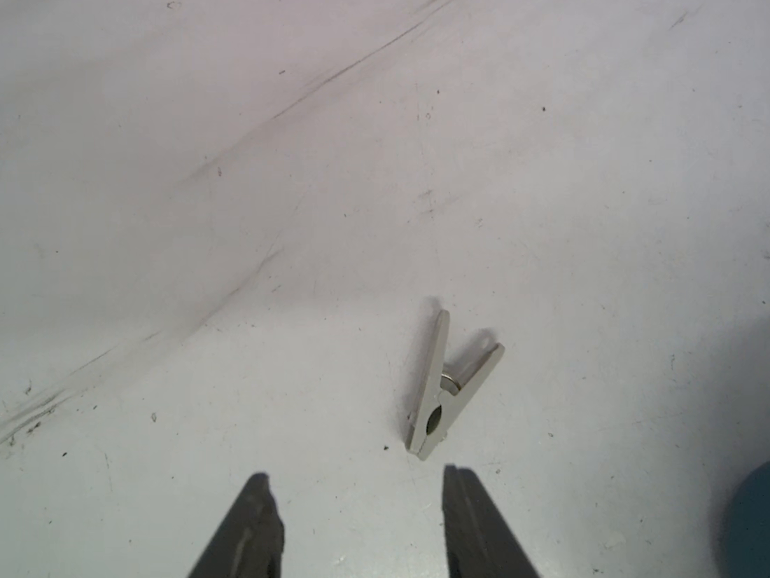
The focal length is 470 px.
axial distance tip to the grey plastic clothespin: 7.9 centimetres
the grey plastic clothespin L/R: Right
